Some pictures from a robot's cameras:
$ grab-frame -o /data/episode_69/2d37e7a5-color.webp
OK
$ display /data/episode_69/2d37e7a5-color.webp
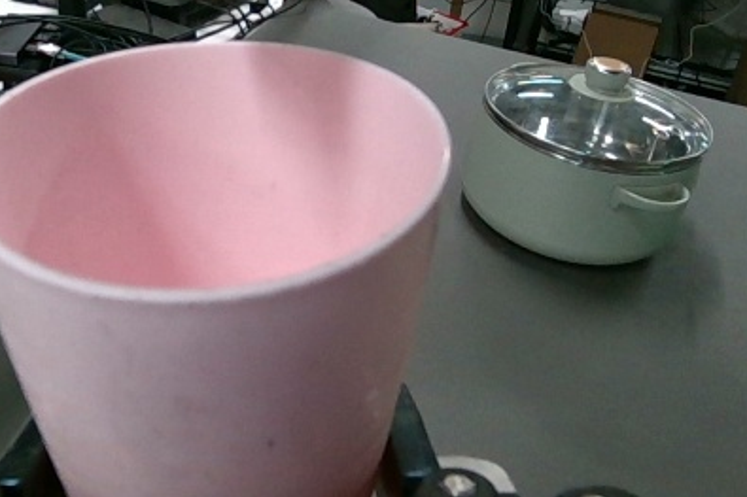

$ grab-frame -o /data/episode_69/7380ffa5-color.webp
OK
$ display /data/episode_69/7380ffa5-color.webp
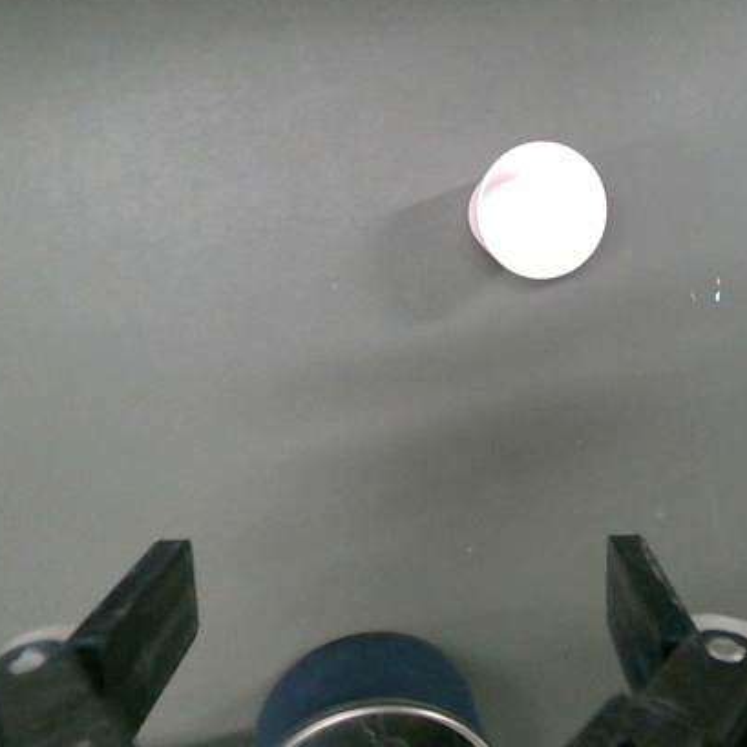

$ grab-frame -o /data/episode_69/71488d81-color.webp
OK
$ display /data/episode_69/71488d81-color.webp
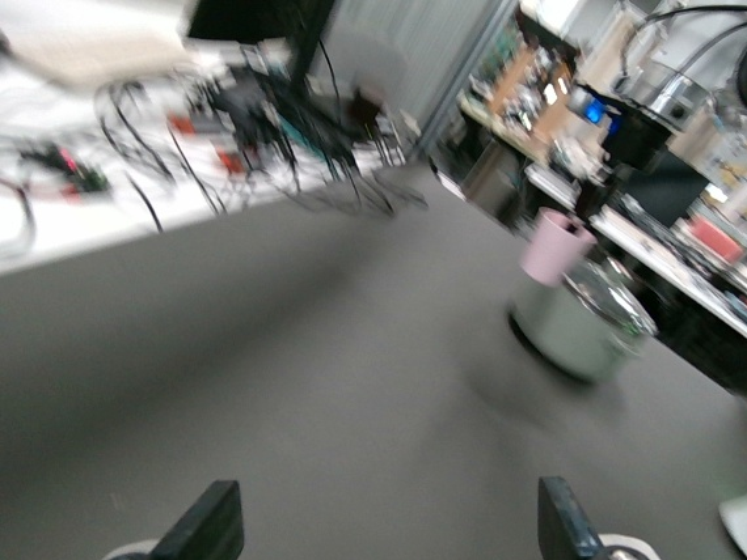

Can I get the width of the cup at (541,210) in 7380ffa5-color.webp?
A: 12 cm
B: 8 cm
B: 8 cm

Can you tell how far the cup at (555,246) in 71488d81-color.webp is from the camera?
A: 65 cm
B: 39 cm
A: 65 cm

